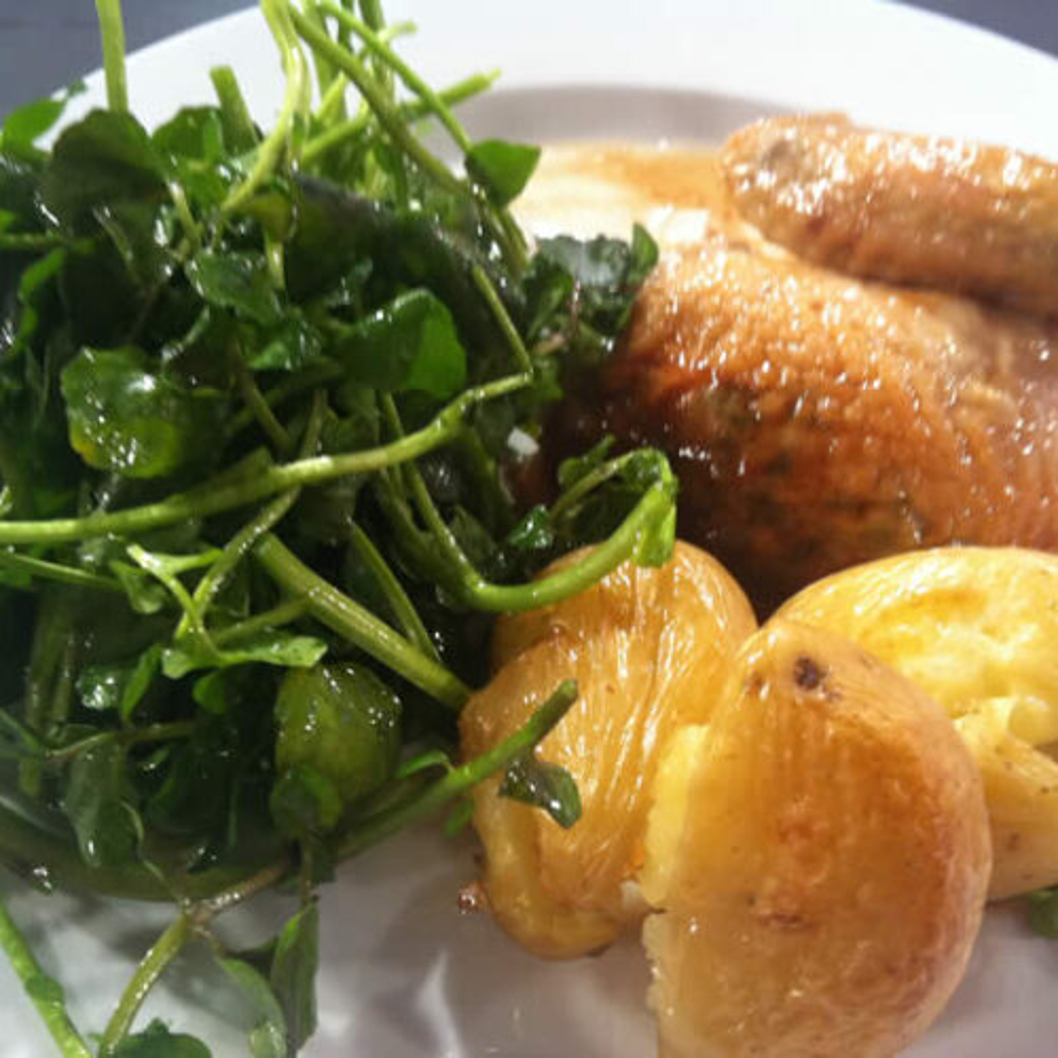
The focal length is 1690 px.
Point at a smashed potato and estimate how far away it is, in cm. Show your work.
Position in the image: (599, 739)
Edge pixels: (523, 942), (680, 544)
Size in pixels = √((680 − 523)² + (942 − 544)²) = 428 px
Physical size ≈ 6.2 cm
Depth = focal length × physical size / size in pixels = 1690 × 6.2 / 428 = 24.5 cm
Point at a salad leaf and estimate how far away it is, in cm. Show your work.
Position in the image: (136, 415)
Edge pixels: (62, 386), (214, 447)
Size in pixels = √((214 − 62)² + (447 − 386)²) = 164 px
Physical size ≈ 2.3 cm
Depth = focal length × physical size / size in pixels = 1690 × 2.3 / 164 = 23.7 cm
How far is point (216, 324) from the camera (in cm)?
24.5
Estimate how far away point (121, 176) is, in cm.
25.2
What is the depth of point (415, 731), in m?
0.270
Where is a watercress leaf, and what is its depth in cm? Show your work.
Position in the image: (392, 257)
Edge pixels: (297, 216), (521, 312)
Size in pixels = √((521 − 297)² + (312 − 216)²) = 244 px
Physical size ≈ 3.8 cm
Depth = focal length × physical size / size in pixels = 1690 × 3.8 / 244 = 26.3 cm
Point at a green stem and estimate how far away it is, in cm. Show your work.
Position in the image: (551, 582)
Edge pixels: (449, 561), (669, 513)
Size in pixels = √((669 − 449)² + (561 − 513)²) = 225 px
Physical size ≈ 3.3 cm
Depth = focal length × physical size / size in pixels = 1690 × 3.3 / 225 = 24.8 cm
